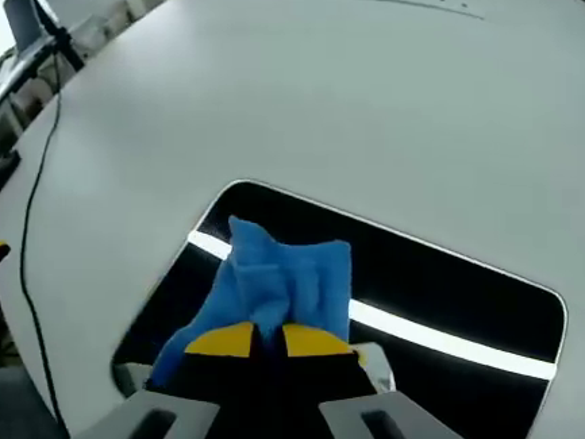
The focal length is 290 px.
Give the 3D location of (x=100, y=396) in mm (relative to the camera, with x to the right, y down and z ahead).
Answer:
(-118, 120, 127)

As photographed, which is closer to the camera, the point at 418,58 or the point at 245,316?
the point at 245,316

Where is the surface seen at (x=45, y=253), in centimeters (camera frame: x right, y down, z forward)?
(-23.3, 3.9, 19.5)

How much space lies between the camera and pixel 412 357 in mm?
113

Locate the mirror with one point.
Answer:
(442,292)

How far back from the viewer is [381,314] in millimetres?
126

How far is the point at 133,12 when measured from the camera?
3.033 metres

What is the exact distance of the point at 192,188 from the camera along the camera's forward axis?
0.632ft

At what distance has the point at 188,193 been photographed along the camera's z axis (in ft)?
0.625

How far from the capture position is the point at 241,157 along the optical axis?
0.646 ft

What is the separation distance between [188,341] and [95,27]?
486.5cm

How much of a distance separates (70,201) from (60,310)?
0.114 m

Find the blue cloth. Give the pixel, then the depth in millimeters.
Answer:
[280, 278], 115 millimeters

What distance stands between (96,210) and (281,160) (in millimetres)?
166

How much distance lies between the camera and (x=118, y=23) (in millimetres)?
3030

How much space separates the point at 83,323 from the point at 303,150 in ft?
0.664

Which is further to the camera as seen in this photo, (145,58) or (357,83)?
(145,58)

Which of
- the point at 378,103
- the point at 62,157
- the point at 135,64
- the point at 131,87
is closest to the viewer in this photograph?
the point at 378,103

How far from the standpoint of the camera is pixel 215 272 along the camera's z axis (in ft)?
0.502
